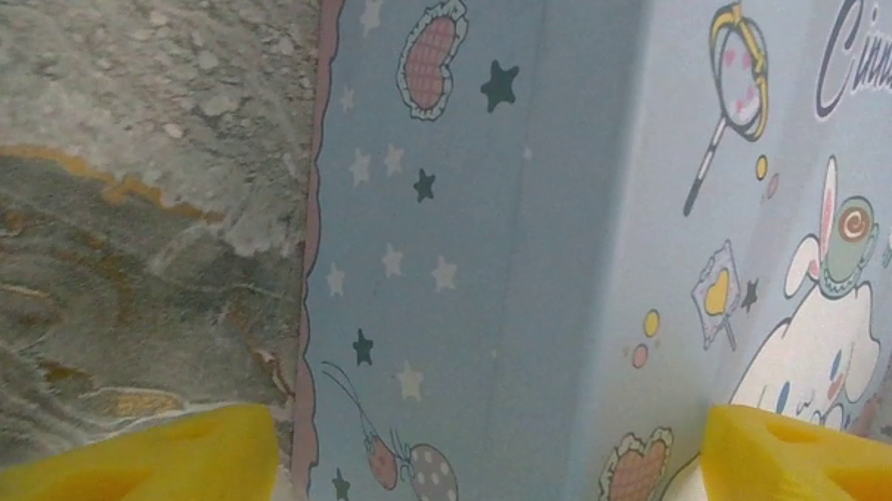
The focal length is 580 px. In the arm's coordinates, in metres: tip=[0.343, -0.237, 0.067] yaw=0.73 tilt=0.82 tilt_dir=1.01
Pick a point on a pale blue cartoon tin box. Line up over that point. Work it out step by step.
Pale blue cartoon tin box: at (631, 118)
Spot straight below the gripper: (481, 433)
Offset right in the picture ≈ -0.002 m
Offset up in the picture ≈ 0.052 m
Picture right, in the arm's axes = (cos(yaw), sin(yaw)) = (cos(0.73), sin(0.73)) = (0.745, 0.667)
Picture up, in the arm's axes = (-sin(yaw), cos(yaw)) = (-0.667, 0.745)
Move = offset right × picture right + offset up × picture up = -0.002 × (0.745, 0.667) + 0.052 × (-0.667, 0.745) = (-0.036, 0.037) m
Goal = tip + move = (0.343, -0.237) + (-0.036, 0.037) = (0.307, -0.200) m
Distance to move = √((-0.036)² + 0.037²) = 0.052 m
Lined up before moving (within 0.02 m)? 0.052 ≥ 0.02, so no
